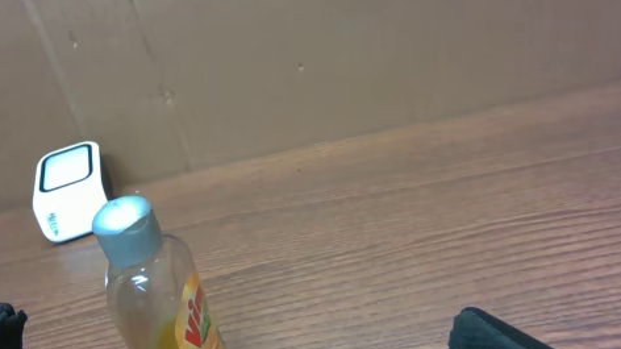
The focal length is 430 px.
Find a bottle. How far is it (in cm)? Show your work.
Position in the image: (159, 310)
Edges: (118, 328), (203, 293)
Size in pixels = sqrt((203 - 118)**2 + (328 - 293)**2) = 92 px
True size ~ 4.8 cm
Distance = focal length * true size / size in pixels = 430 * 4.8 / 92 = 22.4 cm
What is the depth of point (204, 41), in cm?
57.2
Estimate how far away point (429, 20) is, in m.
0.540
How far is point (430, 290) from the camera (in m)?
0.328
